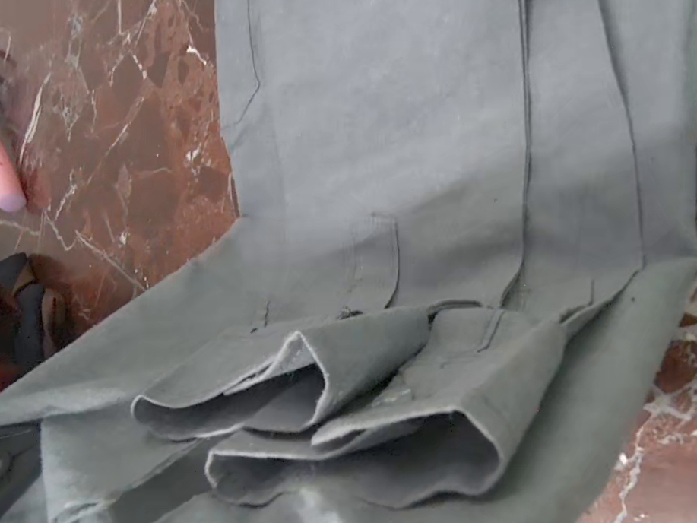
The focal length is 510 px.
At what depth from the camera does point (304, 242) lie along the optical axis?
11.47 inches

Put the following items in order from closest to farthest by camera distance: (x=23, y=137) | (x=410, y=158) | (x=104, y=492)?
(x=104, y=492), (x=410, y=158), (x=23, y=137)

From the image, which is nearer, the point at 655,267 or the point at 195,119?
the point at 655,267

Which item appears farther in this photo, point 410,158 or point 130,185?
point 130,185

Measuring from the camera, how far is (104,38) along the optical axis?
1.572ft

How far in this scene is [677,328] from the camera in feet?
0.565

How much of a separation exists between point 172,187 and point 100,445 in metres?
0.245

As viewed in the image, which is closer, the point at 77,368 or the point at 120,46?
the point at 77,368

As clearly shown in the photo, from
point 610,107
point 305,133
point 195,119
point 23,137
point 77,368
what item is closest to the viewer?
point 610,107

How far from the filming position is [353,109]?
27.3 centimetres

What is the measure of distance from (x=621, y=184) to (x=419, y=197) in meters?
0.088

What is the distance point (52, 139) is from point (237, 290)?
0.358 m

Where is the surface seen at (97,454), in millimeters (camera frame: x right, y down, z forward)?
(-87, 64, 180)

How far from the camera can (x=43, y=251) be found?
0.561 metres

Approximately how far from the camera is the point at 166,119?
1.342 ft

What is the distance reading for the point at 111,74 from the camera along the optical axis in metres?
0.469

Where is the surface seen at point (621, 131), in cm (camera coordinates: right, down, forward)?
(10.0, -4.4, 18.6)

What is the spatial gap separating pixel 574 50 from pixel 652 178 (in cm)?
5.6

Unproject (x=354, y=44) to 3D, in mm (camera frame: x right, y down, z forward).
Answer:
(4, -99, 274)

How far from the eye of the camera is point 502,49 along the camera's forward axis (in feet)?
0.716

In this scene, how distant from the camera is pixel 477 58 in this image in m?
0.226

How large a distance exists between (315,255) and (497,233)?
108mm
